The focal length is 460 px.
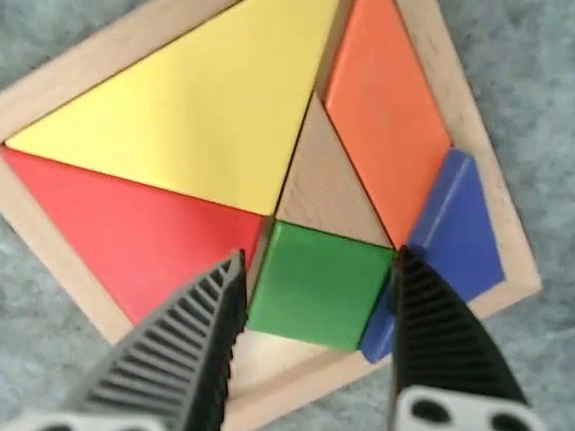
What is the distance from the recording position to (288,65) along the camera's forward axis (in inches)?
4.12

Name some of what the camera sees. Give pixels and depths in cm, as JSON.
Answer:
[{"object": "orange parallelogram", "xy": [383, 111], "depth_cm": 10.9}, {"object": "large yellow triangle", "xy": [189, 111], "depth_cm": 10.8}, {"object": "green square block", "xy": [320, 296], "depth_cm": 12.4}, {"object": "square wooden tray", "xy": [440, 62], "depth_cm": 10.5}, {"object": "red triangle", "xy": [124, 228], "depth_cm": 11.9}]

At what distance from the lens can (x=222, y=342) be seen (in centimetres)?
9.6

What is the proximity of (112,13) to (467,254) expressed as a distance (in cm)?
10.6

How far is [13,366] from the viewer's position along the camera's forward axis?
139 mm

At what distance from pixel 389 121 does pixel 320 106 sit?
0.017 metres

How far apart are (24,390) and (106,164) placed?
81 millimetres

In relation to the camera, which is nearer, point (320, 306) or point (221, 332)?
point (221, 332)

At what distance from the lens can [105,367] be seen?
0.085 meters

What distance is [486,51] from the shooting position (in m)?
0.108

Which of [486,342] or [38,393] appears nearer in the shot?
[486,342]

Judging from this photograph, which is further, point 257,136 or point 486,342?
point 257,136

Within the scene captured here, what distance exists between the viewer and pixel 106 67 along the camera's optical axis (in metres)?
0.105

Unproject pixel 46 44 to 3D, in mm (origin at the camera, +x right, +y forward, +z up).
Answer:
(-56, 107, 40)

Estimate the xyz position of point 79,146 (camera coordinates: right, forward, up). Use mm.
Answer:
(-50, 111, 17)

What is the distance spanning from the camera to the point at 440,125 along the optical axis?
0.364 ft

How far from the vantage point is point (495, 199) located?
0.383ft

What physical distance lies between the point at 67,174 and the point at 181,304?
45mm
